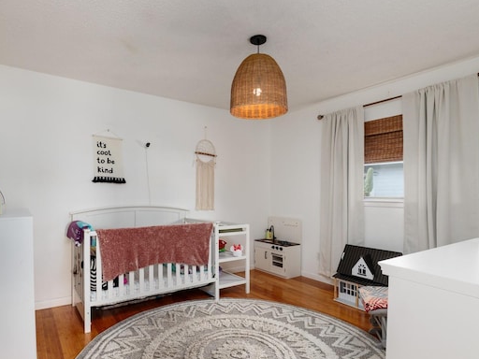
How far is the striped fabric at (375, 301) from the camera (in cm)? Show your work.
Opposite edges: (358, 294), (388, 294)
Actual span: about 23.2 cm
Span in the image = 388 - 358 = 30 px
Focal length: about 290 px
Distance from the camera = focal length * actual span / span in the image = 290 * 23.2 / 30 = 224.3 cm
